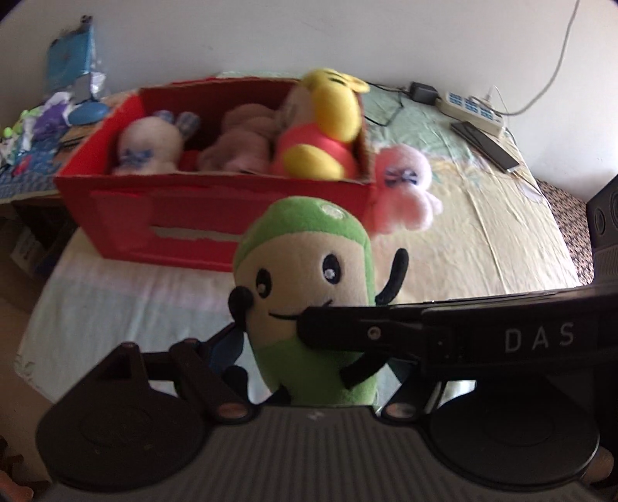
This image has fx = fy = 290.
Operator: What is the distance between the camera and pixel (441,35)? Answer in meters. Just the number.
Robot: 0.484
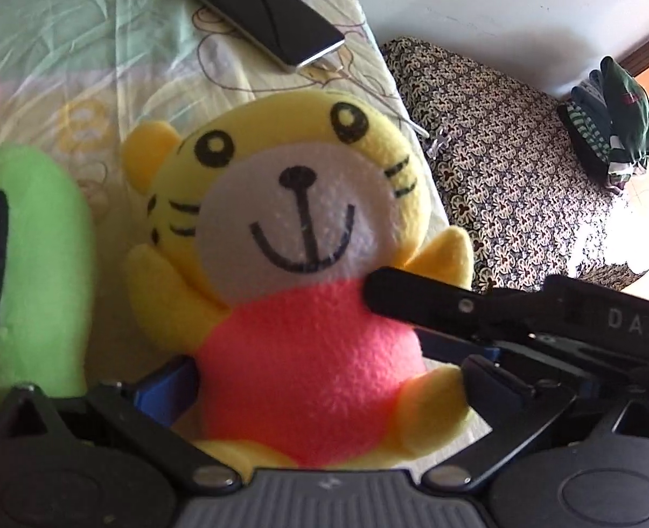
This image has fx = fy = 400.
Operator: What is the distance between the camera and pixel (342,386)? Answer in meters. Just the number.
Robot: 0.129
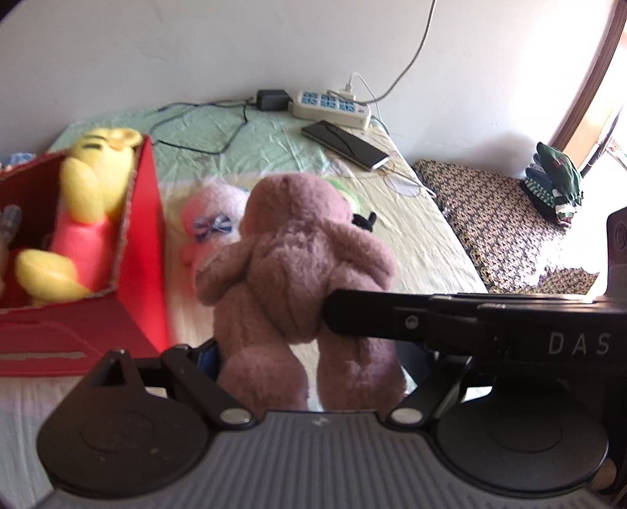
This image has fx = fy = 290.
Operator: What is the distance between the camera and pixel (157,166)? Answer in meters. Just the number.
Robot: 0.395
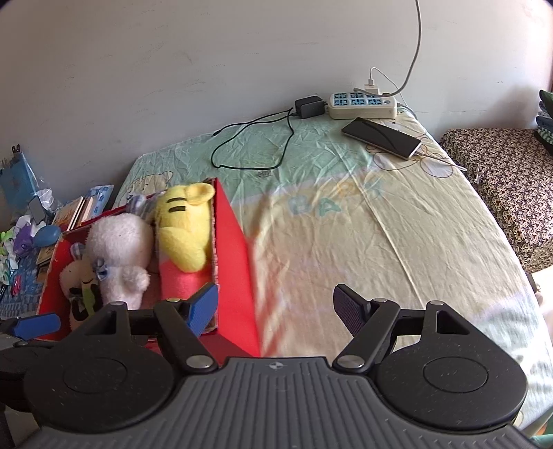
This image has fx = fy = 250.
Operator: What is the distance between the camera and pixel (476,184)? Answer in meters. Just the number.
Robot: 0.521
